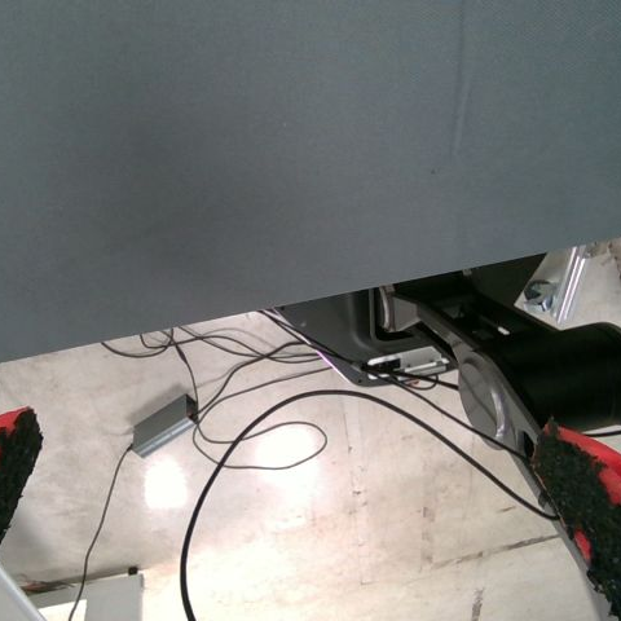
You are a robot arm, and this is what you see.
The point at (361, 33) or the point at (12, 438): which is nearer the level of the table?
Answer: the point at (361, 33)
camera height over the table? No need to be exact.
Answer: approximately 25cm
